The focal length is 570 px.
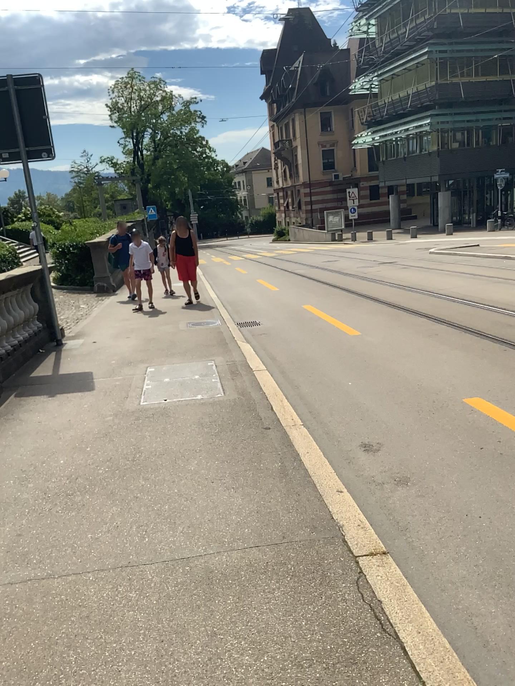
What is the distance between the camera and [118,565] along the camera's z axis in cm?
254

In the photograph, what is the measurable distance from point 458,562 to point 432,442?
1.43 meters

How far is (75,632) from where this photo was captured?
2137mm

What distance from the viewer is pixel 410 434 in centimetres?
402

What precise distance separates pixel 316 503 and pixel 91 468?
1510 millimetres

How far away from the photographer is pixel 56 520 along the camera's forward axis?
118 inches

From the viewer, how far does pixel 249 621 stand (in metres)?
2.11

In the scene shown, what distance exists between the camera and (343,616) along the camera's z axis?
211 centimetres

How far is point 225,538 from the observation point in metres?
2.69

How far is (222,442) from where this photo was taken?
3.91 metres

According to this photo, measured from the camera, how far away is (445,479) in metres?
3.29

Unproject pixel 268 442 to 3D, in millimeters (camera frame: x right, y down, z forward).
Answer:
(80, 714, 3834)

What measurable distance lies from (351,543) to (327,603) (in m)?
0.41

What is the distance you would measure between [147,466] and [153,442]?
43 centimetres

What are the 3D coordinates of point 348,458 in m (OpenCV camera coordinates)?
(0.60, 0.80, 3.74)

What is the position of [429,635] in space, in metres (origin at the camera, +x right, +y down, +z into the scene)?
(0.60, 1.05, 2.01)

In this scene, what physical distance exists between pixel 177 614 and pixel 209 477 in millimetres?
1212
